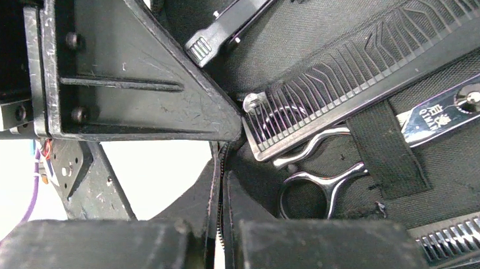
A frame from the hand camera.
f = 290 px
Should the TCP slide left or right to align with the scissors near (316, 182)? Tell me briefly.
=> Right for the scissors near (316, 182).
How far away does the comb near (369, 71) sit from the point where this was shot? Tell me briefly.
=> 10.5 cm, roughly.
Is the comb near (369, 71) positioned to the left or right of the gripper in this frame? Tell me briefly.
=> My answer: right.
